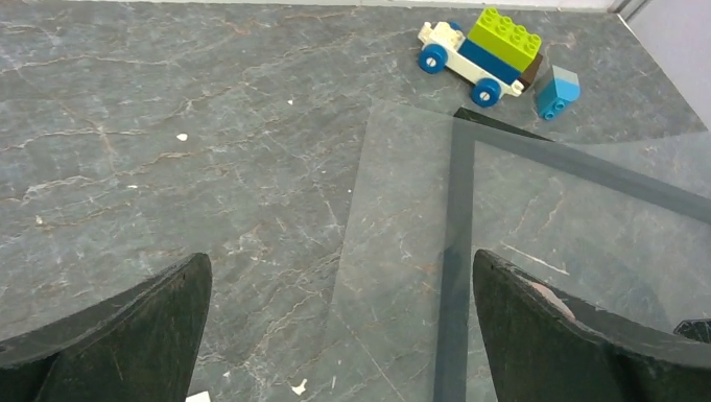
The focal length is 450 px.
- Depth to point (361, 156), please. In mm, please. Answer in JSON.
- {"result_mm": 388}
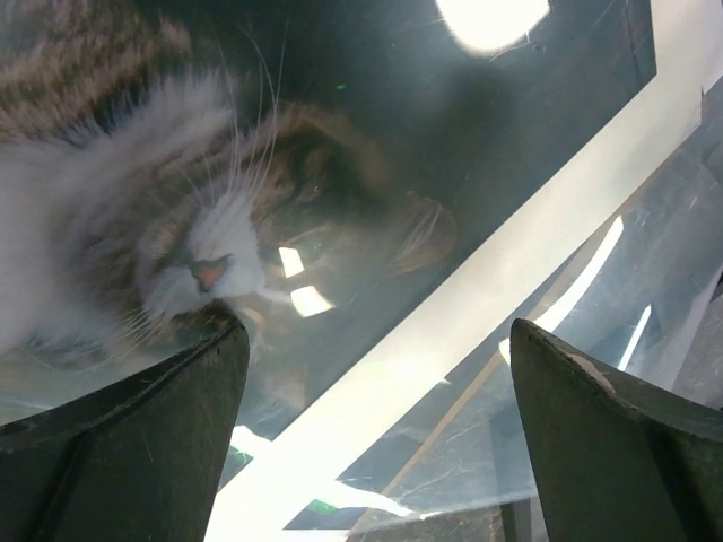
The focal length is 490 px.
- Depth to point (109, 480), please. In mm, please. Answer in JSON.
- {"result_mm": 77}
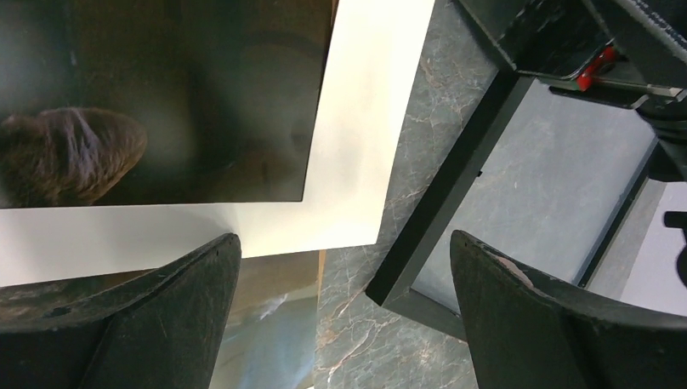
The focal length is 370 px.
- Depth to point (244, 247), please. In mm, please. Answer in JSON.
- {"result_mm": 157}
